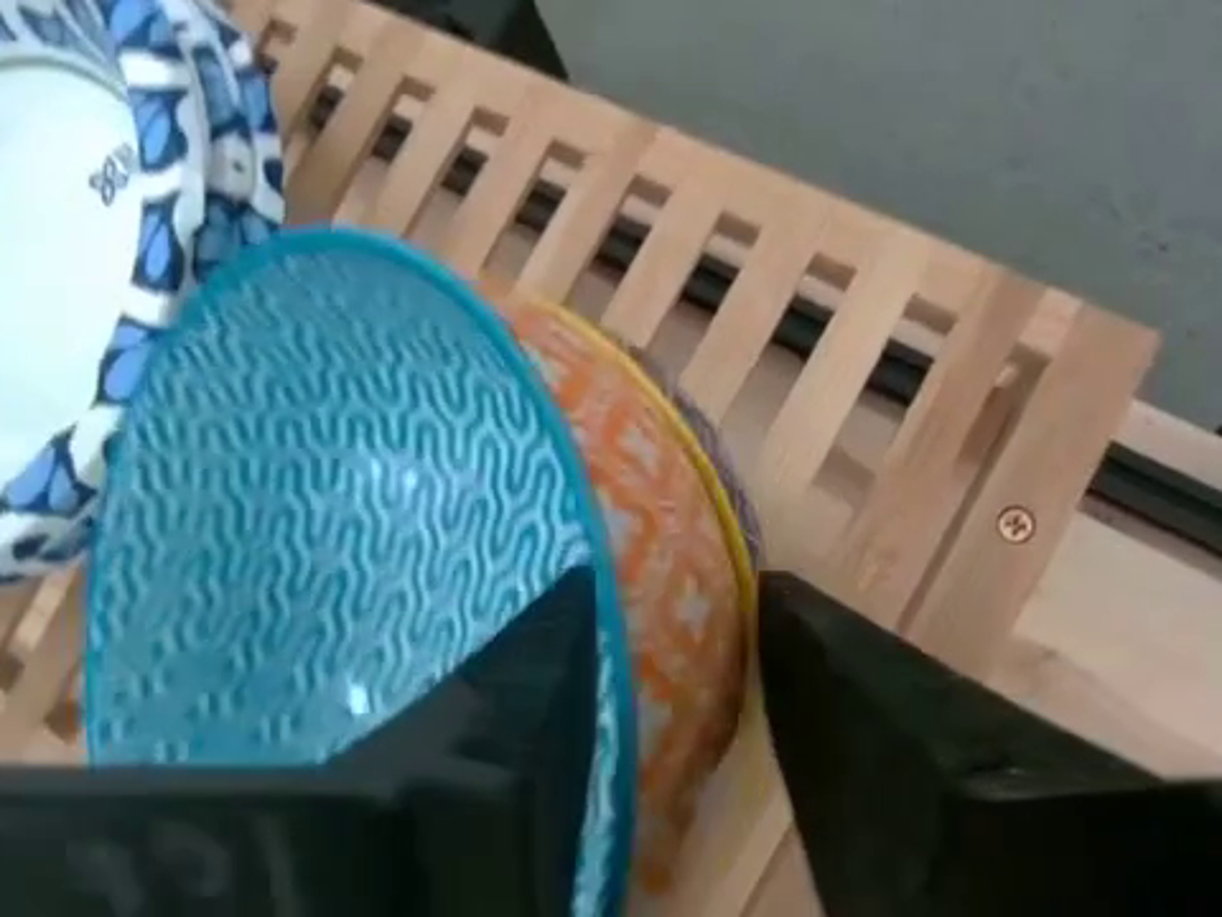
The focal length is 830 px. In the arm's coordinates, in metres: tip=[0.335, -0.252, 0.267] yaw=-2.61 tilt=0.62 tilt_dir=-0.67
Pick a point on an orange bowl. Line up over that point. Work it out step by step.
Orange bowl: pixel (658, 551)
Spot straight below the gripper: (687, 603)
Offset right in the picture ≈ -0.002 m
Offset up in the picture ≈ 0.006 m
Picture right, in the arm's axes = (cos(yaw), sin(yaw)) = (cos(-2.61), sin(-2.61)) = (-0.862, -0.507)
Picture up, in the arm's axes = (-sin(yaw), cos(yaw)) = (0.507, -0.862)
Move = offset right · picture right + offset up · picture up = -0.002 · (-0.862, -0.507) + 0.006 · (0.507, -0.862) = (0.005, -0.004) m
Goal = tip + move = (0.335, -0.252) + (0.005, -0.004) = (0.340, -0.256) m
Distance to move = √(0.005² + (-0.004)²) = 0.006 m
Lined up before moving (within 0.02 m)? 0.006 < 0.02, so yes
